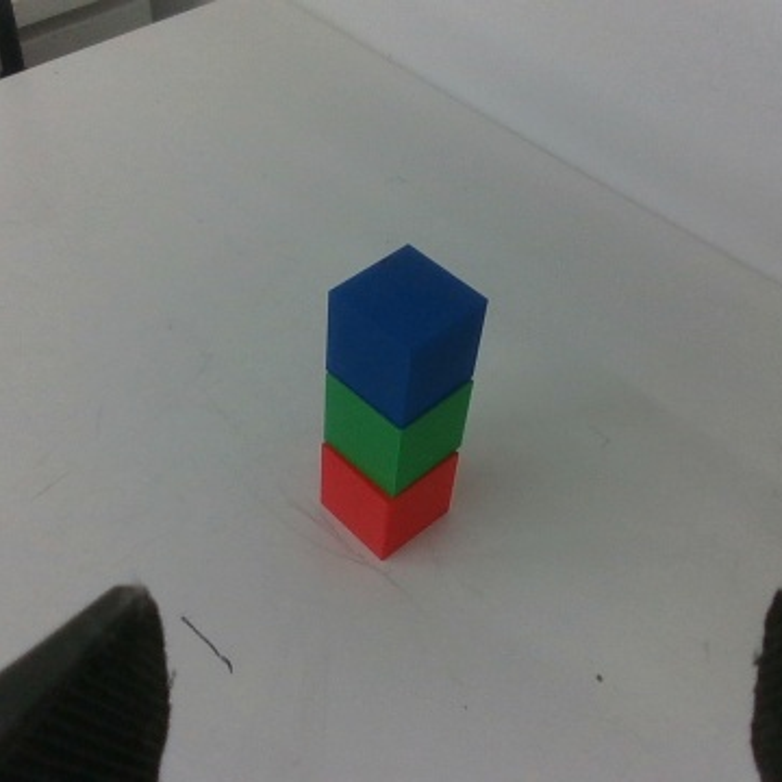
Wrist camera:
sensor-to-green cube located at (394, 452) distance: 45 centimeters
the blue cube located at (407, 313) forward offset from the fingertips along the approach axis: 30 centimeters
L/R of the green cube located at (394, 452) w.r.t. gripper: left
